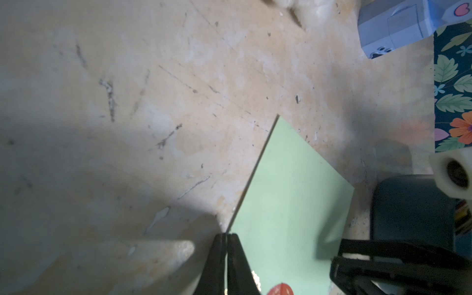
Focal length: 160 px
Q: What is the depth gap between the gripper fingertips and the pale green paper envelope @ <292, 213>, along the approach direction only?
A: ~1.2 inches
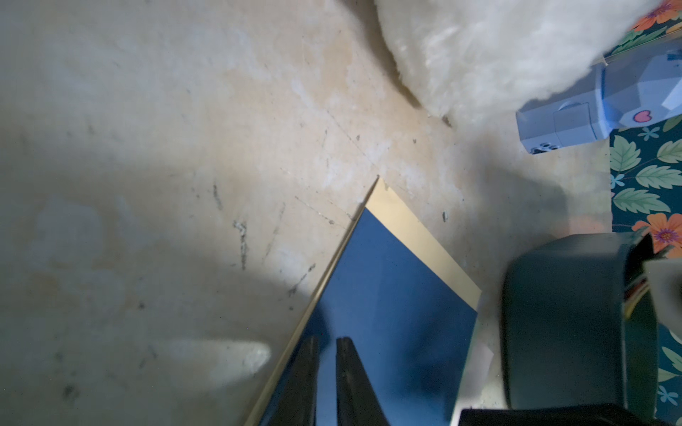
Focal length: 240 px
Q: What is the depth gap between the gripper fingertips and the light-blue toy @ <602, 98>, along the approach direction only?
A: ~5.8 inches
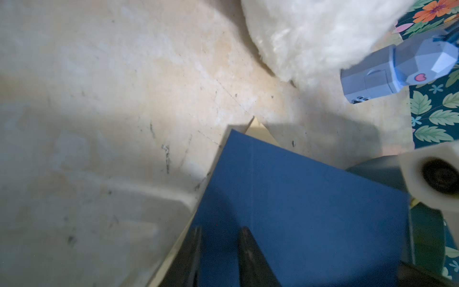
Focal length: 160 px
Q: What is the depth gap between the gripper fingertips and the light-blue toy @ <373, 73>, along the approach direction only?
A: ~6.6 inches
